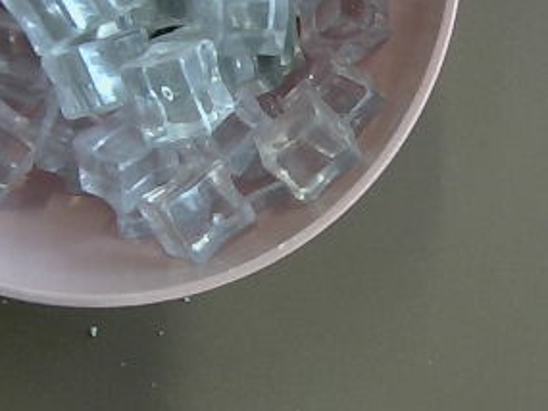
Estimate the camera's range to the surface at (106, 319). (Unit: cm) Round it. 35 centimeters
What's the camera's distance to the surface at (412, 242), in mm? 340 millimeters
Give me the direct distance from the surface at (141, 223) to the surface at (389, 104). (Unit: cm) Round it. 9 centimeters
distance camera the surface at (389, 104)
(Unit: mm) 265 millimeters
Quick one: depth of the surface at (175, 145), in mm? 263 millimeters
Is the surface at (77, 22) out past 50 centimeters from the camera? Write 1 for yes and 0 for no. 0
